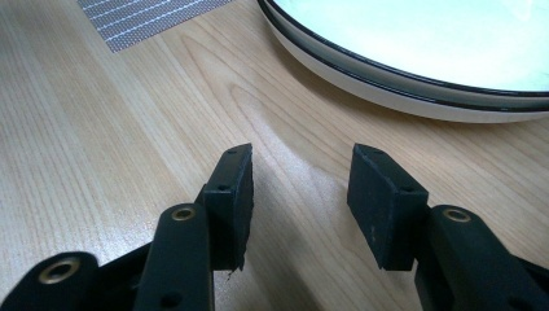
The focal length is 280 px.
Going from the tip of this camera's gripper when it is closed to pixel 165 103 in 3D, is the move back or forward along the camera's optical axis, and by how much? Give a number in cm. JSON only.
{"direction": "forward", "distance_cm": 2.3}

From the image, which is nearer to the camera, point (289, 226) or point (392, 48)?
point (289, 226)

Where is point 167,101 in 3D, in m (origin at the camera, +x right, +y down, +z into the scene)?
(-0.051, -0.026, 0.136)

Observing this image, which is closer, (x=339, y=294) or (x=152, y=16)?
(x=339, y=294)

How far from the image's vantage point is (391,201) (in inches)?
2.67

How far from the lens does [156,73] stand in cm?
14.6

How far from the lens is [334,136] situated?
0.125 m

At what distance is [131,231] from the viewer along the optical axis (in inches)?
4.10

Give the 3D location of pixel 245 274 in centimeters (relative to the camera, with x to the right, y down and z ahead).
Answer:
(-1.0, 4.1, 9.6)

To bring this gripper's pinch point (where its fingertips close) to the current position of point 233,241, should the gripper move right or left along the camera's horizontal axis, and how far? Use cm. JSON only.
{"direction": "left", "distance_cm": 1.9}

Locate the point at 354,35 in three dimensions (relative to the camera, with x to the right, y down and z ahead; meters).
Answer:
(0.041, -0.062, 0.145)

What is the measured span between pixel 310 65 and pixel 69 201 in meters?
0.110

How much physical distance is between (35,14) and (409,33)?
0.725ft

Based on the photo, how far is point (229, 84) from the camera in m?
0.141

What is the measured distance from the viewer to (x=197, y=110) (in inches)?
5.22

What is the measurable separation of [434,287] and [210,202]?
2.16 inches

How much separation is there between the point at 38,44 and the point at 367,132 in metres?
0.186

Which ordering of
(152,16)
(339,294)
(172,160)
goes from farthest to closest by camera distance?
(152,16), (172,160), (339,294)

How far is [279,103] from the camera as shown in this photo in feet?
0.442

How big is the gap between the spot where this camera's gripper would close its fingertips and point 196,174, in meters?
0.041

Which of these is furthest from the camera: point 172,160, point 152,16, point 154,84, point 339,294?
point 152,16

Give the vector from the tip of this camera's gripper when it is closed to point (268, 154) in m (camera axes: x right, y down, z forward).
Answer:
(-0.011, -0.007, 0.008)

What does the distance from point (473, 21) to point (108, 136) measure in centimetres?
19.4

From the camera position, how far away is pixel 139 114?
0.433 ft

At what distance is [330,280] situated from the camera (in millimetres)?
95

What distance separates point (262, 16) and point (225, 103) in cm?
7.0

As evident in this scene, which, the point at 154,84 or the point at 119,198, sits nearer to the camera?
the point at 119,198
